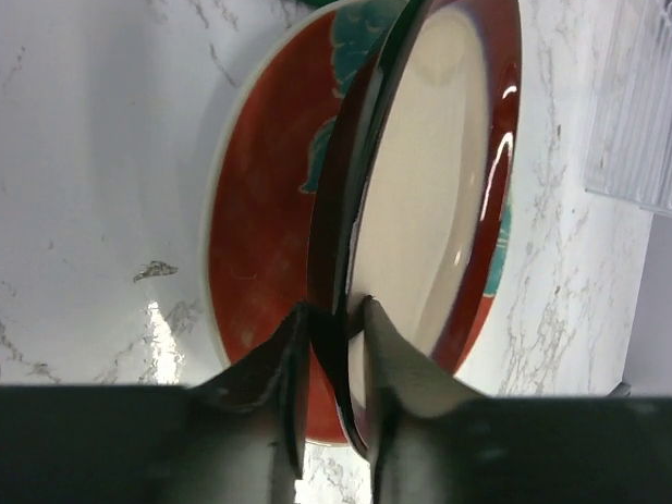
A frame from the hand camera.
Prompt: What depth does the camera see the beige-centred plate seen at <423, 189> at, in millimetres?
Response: The z-distance from the camera to the beige-centred plate seen at <423, 189> is 187 millimeters.

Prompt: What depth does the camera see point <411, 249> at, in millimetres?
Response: The z-distance from the camera to point <411, 249> is 192 millimeters.

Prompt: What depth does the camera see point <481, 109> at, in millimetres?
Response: The z-distance from the camera to point <481, 109> is 209 millimeters.

